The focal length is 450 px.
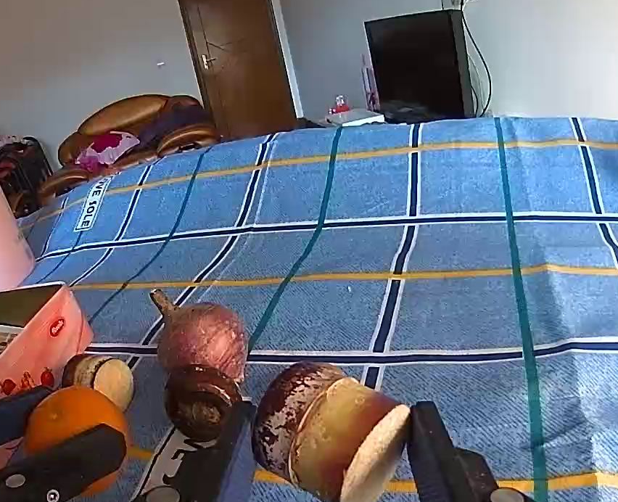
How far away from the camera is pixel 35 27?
331.0cm

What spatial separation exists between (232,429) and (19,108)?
15.409ft

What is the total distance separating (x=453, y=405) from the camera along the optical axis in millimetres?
181

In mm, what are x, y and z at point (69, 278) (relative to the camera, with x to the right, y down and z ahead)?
(-250, 23, 416)

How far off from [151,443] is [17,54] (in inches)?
183.72

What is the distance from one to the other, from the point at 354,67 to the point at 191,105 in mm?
1522

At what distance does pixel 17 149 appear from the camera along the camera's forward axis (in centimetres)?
340.2

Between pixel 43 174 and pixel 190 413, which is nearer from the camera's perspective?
pixel 190 413

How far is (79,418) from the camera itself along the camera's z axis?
14.2 cm

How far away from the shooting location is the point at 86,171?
10.460 feet

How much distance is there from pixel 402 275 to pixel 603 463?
0.18m

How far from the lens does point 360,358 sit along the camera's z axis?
8.92 inches

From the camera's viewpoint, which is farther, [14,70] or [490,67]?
[14,70]

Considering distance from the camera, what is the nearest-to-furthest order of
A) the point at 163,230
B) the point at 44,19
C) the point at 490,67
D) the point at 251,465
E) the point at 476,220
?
the point at 251,465, the point at 476,220, the point at 163,230, the point at 490,67, the point at 44,19

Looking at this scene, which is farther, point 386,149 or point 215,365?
point 386,149

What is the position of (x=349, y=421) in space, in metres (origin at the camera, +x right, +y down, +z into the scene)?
(0.009, 0.040, 0.098)

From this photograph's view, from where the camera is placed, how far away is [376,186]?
0.39 meters

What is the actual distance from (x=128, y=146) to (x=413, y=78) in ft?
7.96

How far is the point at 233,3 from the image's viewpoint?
12.816 feet

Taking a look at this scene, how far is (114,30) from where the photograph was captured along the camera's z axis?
11.835 ft

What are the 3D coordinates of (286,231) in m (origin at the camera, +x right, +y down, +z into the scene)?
(-0.020, -0.017, 0.382)

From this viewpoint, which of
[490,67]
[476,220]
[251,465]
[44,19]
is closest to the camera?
[251,465]

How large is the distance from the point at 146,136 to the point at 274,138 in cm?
332.0
